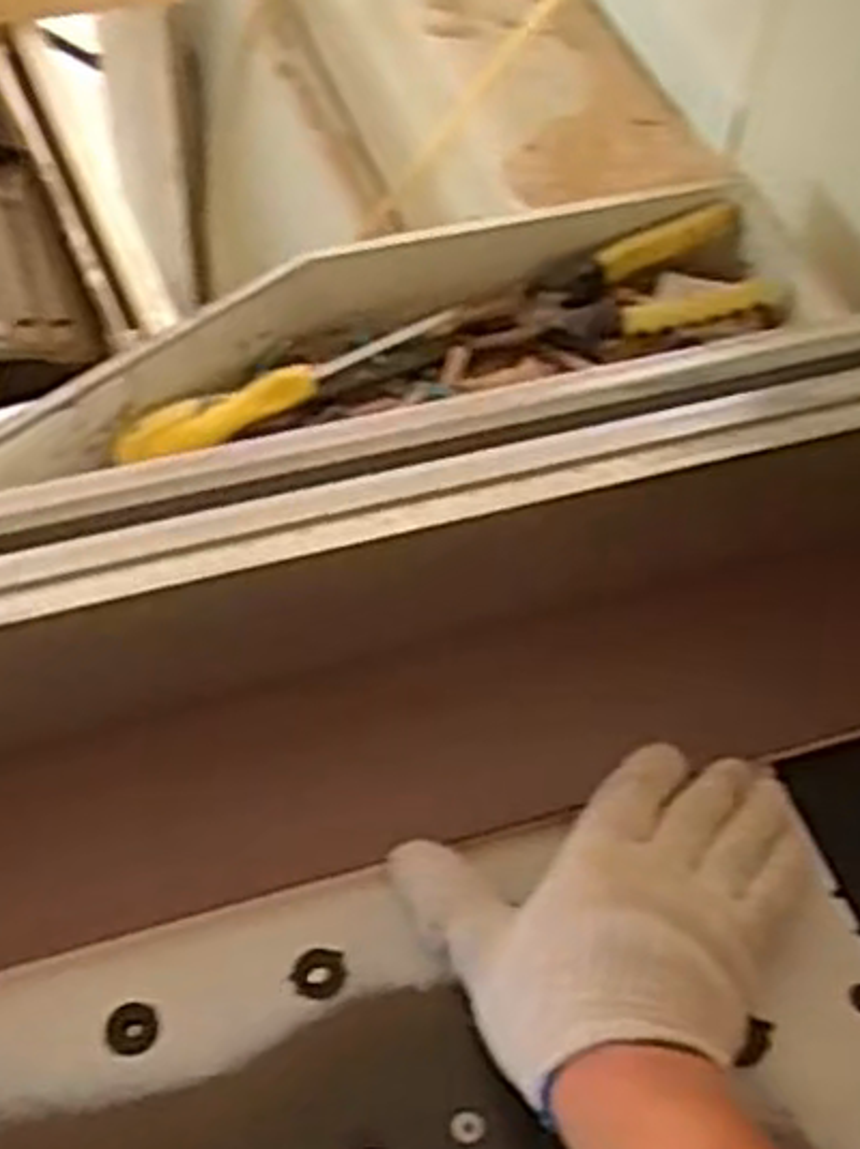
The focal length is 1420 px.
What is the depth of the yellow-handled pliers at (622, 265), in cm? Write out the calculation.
Edge pixels: (490, 342), (778, 296)
Real size parallel to the image plane ≈ 16.7 cm
Size in the image = √((778 - 490)² + (342 - 296)²) = 292 px
Distance = focal length · real size / size in the image = 1420 · 16.7 / 292 = 81.2 cm
